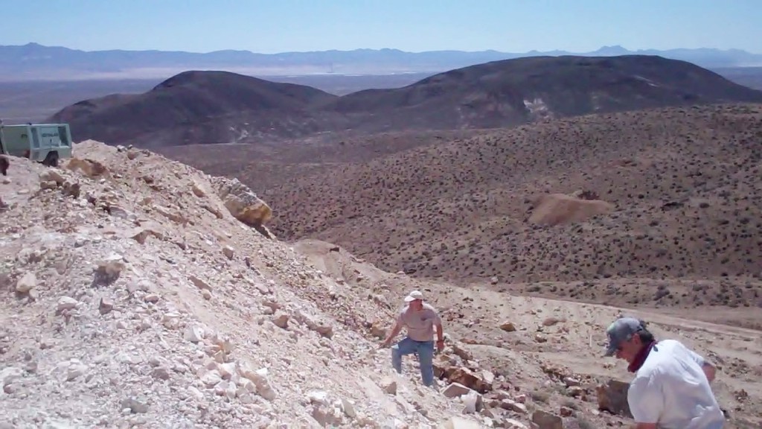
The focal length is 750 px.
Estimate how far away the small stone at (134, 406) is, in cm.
541.8
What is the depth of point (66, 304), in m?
6.63
